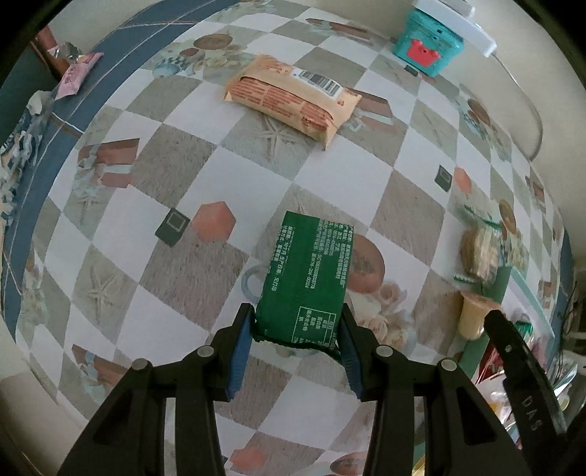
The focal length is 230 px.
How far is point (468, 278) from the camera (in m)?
0.164
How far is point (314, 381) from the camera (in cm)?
15.0
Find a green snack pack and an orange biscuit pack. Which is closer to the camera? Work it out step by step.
Green snack pack: at (304, 288), depth ≈ 11.3 cm
Orange biscuit pack: at (308, 101), depth ≈ 14.2 cm
Compare the depths: 11.3 < 14.2
Closer: green snack pack
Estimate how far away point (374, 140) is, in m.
0.176
